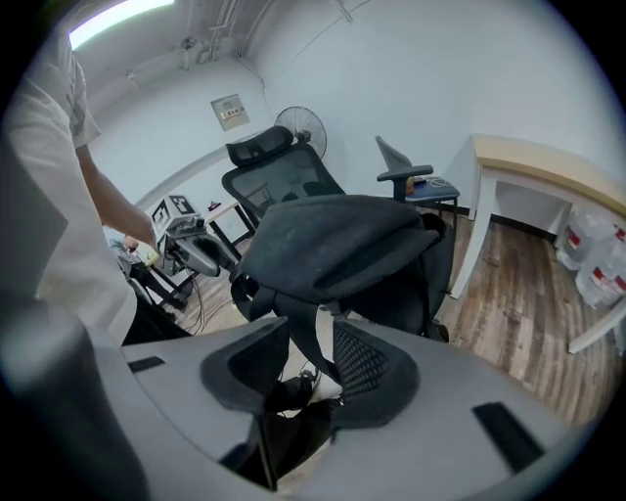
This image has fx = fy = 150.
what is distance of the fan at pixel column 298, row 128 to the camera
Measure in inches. 59.9 inches.
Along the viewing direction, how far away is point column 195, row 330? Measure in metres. 1.134 metres.
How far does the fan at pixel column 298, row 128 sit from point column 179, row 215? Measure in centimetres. 190.7 centimetres.
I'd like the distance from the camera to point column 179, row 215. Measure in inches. 8.2 inches.
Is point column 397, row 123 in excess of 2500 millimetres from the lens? No.
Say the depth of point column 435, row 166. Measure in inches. 39.9 inches.
